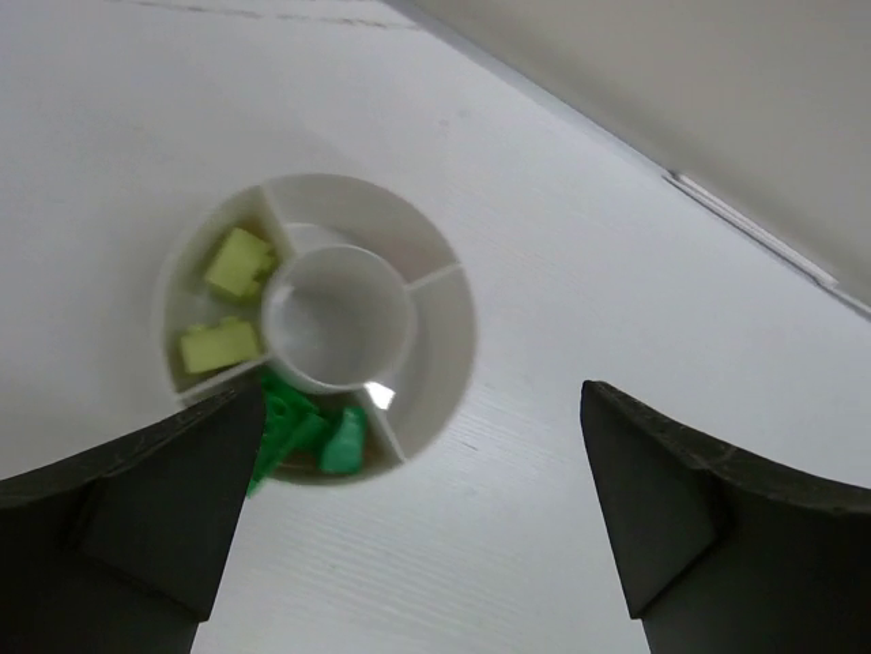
Q1. Is the green lego at 242,259 over to the left of my hand?
A1. yes

Q2. Is the round white divided dish at 336,320 offset to the left relative to the end effector?
A2. yes

